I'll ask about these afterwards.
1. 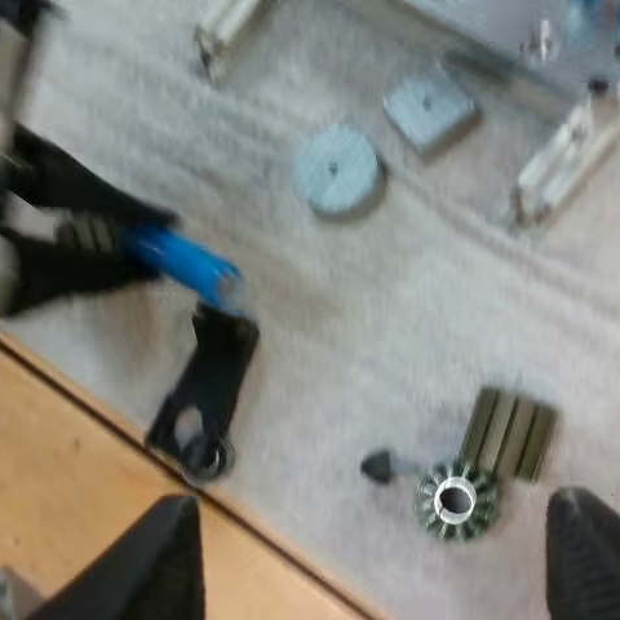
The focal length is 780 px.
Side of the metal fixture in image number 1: right.
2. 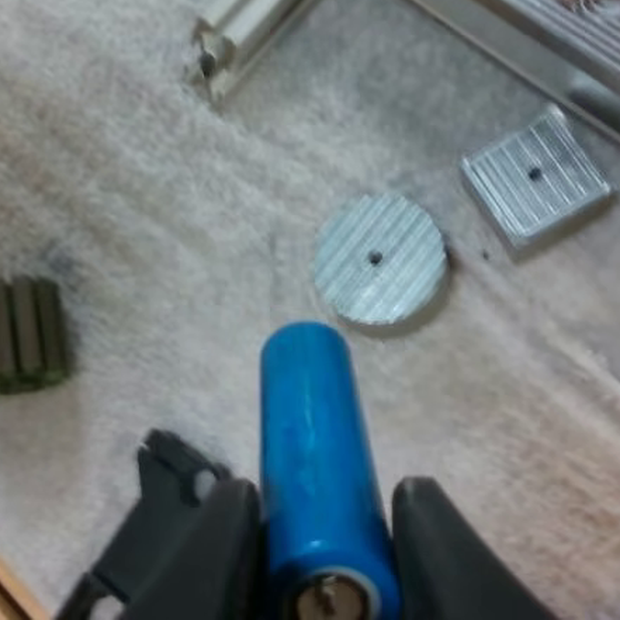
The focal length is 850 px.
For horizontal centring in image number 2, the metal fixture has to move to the left.
